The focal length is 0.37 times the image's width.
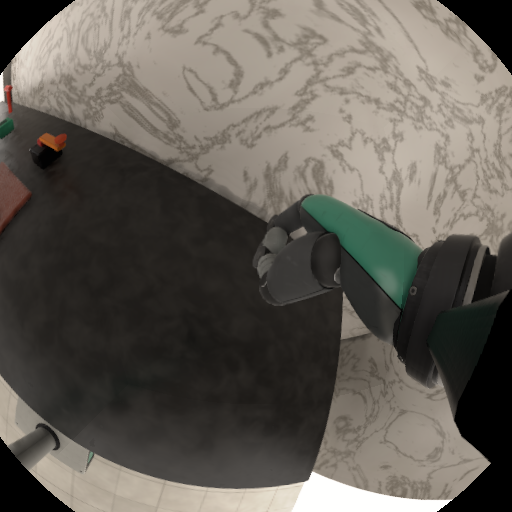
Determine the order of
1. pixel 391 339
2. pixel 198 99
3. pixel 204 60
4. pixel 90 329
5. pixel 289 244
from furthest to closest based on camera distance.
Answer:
pixel 198 99, pixel 204 60, pixel 90 329, pixel 289 244, pixel 391 339

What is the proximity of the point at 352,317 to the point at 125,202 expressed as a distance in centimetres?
123.7

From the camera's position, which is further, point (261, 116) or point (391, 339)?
point (261, 116)

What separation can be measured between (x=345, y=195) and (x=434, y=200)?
299 millimetres

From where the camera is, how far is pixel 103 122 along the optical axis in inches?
16.32

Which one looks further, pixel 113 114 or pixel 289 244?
pixel 113 114

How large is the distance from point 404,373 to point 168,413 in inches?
49.33

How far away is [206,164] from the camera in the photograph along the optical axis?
515 millimetres

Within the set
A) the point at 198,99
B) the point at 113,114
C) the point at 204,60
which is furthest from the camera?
the point at 113,114

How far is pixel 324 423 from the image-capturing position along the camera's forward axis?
331 millimetres

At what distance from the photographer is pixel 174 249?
38.1cm

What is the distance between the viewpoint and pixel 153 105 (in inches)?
14.66

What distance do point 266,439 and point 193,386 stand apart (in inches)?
8.03

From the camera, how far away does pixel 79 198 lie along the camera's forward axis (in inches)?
11.86

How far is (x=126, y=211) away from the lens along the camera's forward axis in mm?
358

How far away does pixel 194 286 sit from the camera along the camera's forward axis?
1.205ft

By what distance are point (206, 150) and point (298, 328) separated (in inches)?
21.58

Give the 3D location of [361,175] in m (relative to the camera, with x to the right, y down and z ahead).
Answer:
(0.279, -0.213, 0.414)

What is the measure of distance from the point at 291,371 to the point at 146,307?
1.113ft

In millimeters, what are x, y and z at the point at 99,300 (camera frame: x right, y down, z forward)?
(-288, 82, 257)

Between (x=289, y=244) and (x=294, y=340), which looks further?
(x=294, y=340)

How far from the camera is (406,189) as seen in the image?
387 mm

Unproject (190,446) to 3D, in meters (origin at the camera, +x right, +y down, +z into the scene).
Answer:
(-0.120, 0.348, 0.203)
